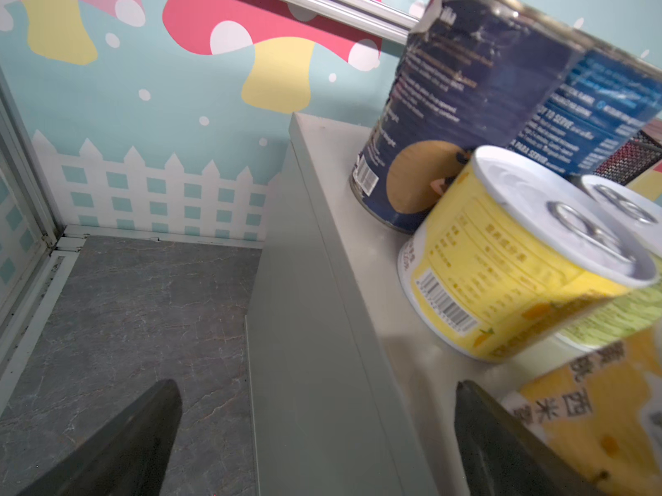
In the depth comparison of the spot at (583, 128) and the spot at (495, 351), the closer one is the spot at (495, 351).
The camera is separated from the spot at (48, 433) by 30 cm.
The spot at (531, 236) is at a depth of 9 cm.
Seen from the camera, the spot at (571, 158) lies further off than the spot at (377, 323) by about 5 cm.
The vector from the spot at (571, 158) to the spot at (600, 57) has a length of 5 cm.
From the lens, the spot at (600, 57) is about 14 cm away.
